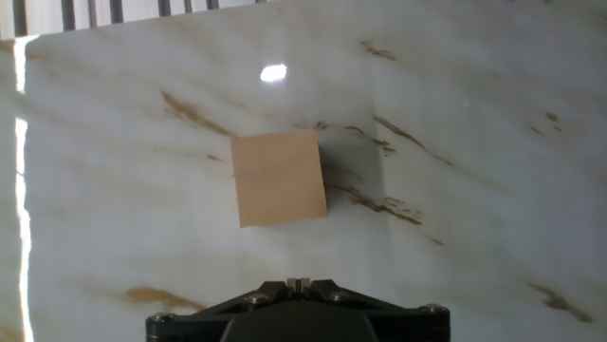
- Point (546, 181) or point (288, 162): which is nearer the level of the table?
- point (546, 181)
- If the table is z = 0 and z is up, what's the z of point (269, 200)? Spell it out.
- six centimetres
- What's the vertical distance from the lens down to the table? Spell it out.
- thirty-three centimetres
